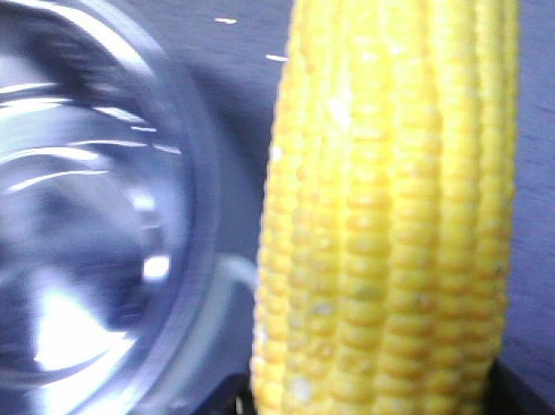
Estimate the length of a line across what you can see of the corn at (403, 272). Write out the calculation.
Physical span ≈ 4.3 cm
Edges: (260, 264), (504, 279)
Span in pixels = √((504 - 260)² + (279 - 264)²) = 244 px
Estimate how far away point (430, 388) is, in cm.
9.2
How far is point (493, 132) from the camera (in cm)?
9.5
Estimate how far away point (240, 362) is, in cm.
23.3
